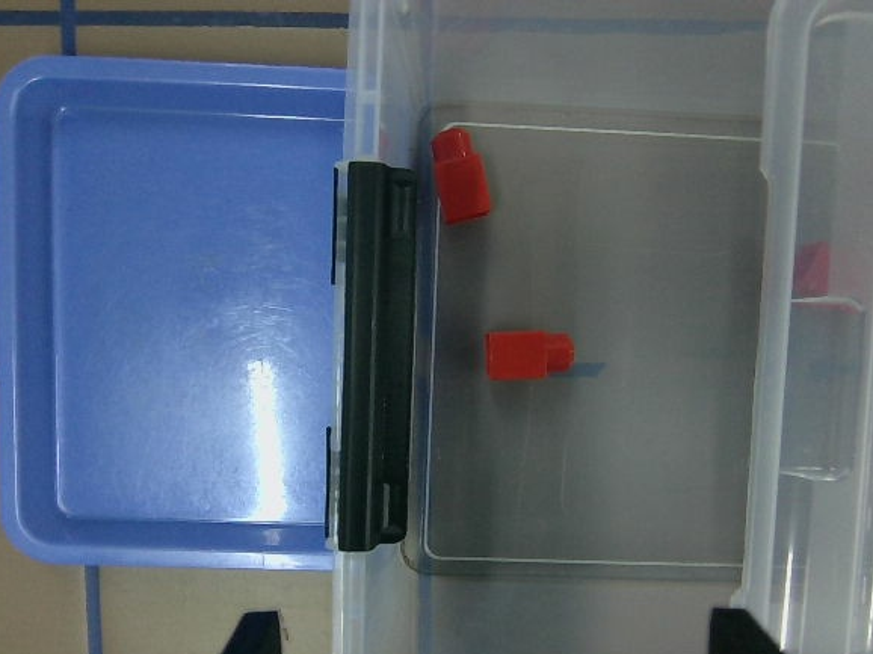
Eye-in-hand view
**Is nudging the black latch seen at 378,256 to the left in the camera frame the way to close the gap between it and the gripper?**
No.

**Does hugging the right side of the frame give less or more clearance from the blue tray seen at 163,189 than hugging the left side?**
More.

**If a plan requires the black latch to be right of the gripper in the camera view, is that requirement met?**
No.

